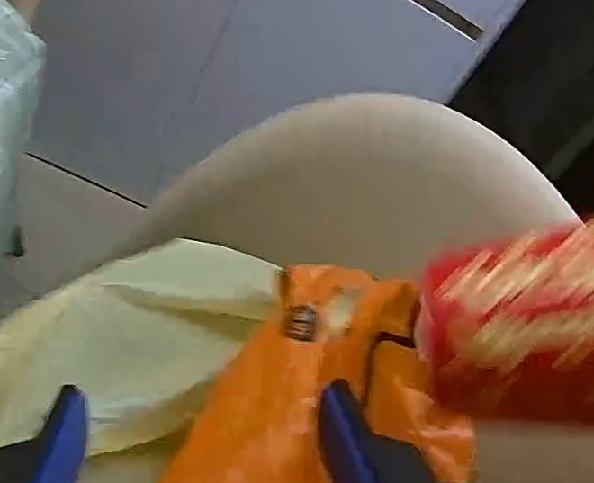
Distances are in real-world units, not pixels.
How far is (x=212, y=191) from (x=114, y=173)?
3.329 ft

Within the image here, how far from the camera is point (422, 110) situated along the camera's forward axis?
0.285 meters

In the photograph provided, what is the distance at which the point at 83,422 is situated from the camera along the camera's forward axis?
0.107 meters

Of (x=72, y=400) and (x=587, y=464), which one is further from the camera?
(x=587, y=464)

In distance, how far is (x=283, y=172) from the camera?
0.305 meters

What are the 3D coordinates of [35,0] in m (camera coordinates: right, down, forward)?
(-0.338, -0.333, 0.634)

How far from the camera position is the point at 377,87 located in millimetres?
1018

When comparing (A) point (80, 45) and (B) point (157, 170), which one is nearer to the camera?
(A) point (80, 45)

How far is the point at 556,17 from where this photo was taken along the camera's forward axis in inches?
95.92

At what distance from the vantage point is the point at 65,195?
1256 mm

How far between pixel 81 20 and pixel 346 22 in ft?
1.701

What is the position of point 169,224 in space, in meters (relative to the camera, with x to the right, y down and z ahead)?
(-0.078, -0.011, 0.334)

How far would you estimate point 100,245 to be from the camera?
1236 mm

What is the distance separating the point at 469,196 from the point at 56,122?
112.2cm

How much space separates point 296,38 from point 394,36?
181 mm

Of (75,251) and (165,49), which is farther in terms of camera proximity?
(75,251)

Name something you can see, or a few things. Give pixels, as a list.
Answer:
- red paper cup (566, 321)

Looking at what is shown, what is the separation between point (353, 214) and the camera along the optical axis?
29.2 cm
